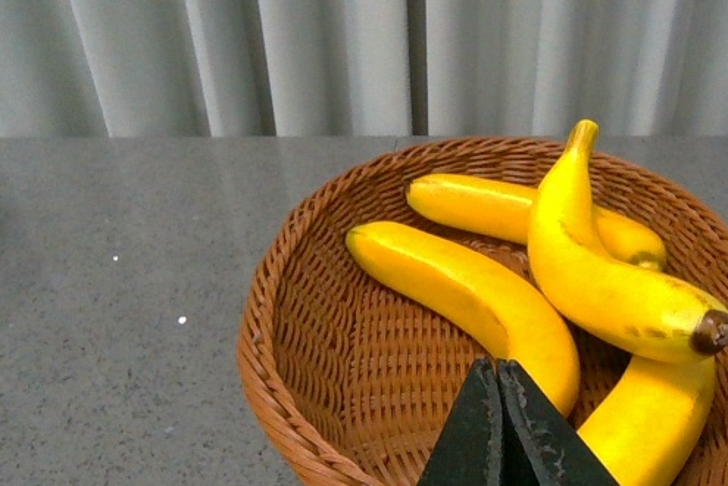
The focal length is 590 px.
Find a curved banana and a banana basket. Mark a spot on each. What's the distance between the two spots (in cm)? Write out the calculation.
Curved banana: pixel (437, 271), depth ≈ 33.5 cm
Banana basket: pixel (353, 373), depth ≈ 31.2 cm
Gap in the image plane ≈ 7.0 cm
Depth gap = 33.5 - 31.2 = 2.3 cm
Total distance = √(gap in the image plane² + depth gap²) = √(7.0² + 2.3²) = 7.4 cm
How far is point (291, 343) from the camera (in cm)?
27.9
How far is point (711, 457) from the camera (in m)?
0.25
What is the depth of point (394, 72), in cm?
62.0
